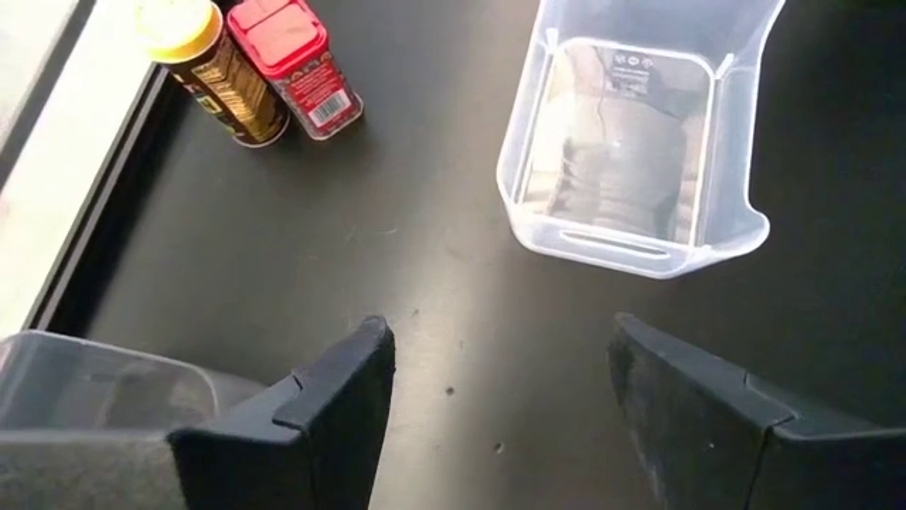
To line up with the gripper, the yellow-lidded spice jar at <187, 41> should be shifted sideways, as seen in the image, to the right.
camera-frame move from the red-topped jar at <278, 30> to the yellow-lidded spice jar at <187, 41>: 0.04 m to the left, 0.02 m down and 0.03 m back
